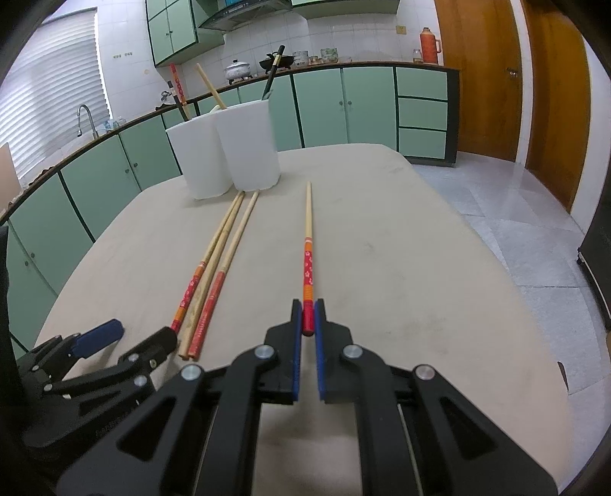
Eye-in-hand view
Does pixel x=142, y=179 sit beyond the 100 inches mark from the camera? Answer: No.
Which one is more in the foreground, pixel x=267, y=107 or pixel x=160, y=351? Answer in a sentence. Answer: Pixel x=160, y=351 is closer.
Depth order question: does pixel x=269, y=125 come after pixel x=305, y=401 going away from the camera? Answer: Yes.
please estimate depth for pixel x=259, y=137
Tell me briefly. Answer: Around 10.9 inches.
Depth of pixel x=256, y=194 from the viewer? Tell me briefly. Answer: About 12.0 inches from the camera.
